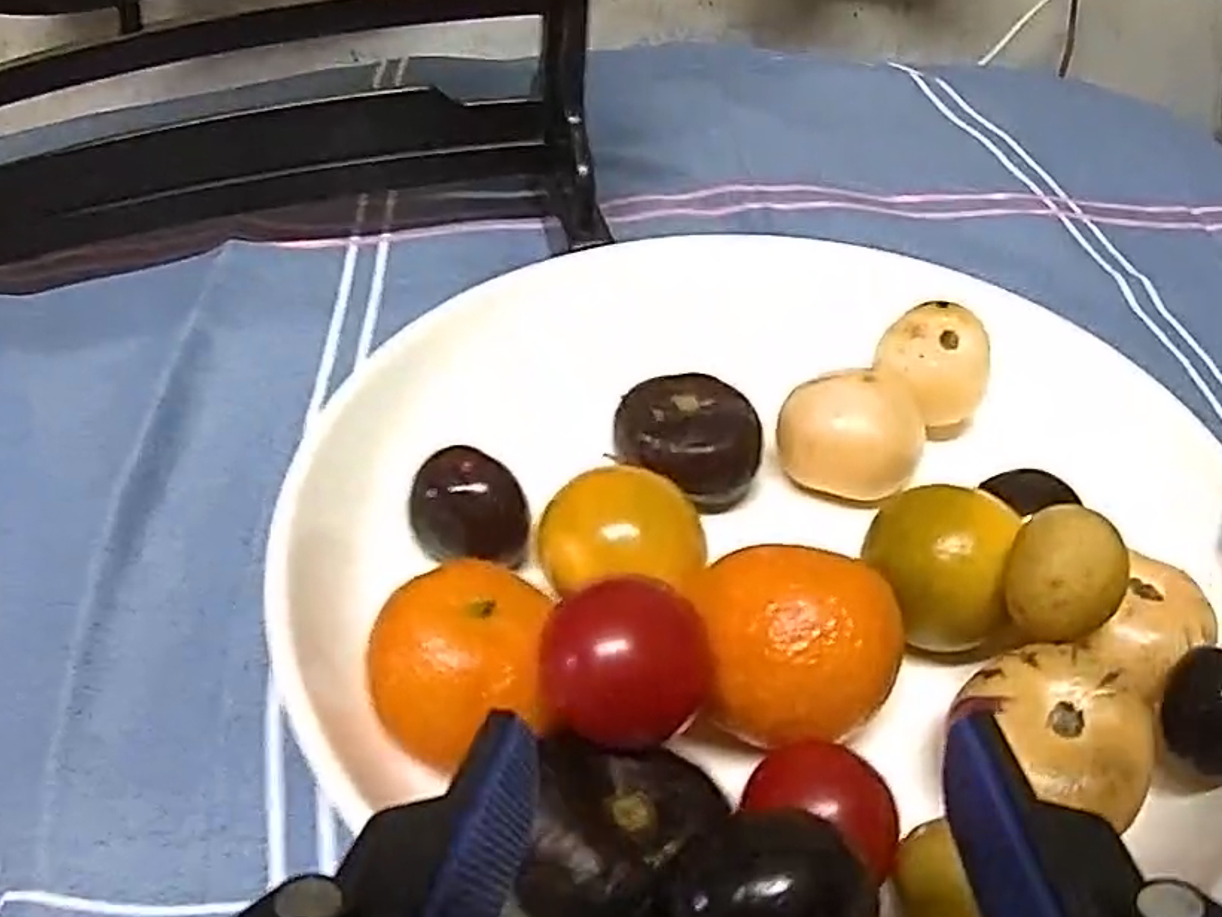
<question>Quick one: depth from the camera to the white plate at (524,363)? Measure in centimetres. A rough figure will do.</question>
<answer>26 centimetres</answer>
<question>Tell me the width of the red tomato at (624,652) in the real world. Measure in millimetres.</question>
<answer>30 millimetres</answer>
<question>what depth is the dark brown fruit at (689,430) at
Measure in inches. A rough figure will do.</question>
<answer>9 inches</answer>
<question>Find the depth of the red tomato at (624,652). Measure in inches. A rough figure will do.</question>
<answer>6 inches</answer>
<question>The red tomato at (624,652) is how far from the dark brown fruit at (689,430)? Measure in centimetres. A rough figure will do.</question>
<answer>9 centimetres</answer>
